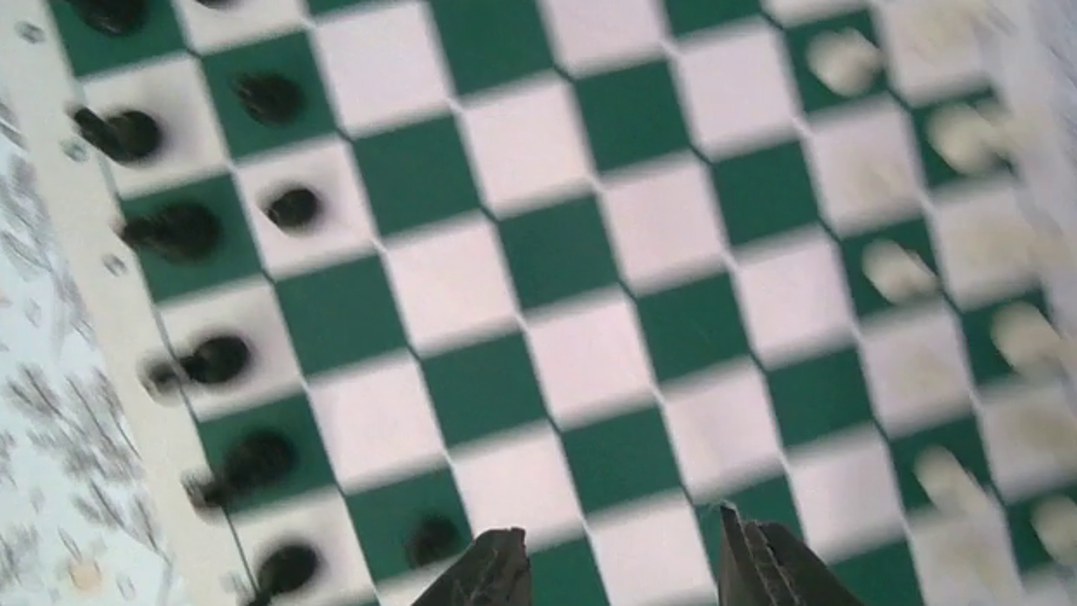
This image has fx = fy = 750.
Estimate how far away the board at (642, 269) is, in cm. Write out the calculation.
Real span ≈ 33.4 cm
Edges: (99, 336), (1065, 218)
Span in the image = √((1065 − 99)² + (336 − 218)²) = 973 px
Distance = focal length × real span / span in the image = 750 × 33.4 / 973 = 25.7 cm
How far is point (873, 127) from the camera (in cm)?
25.9
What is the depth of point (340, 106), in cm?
24.0
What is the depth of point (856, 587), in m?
0.270
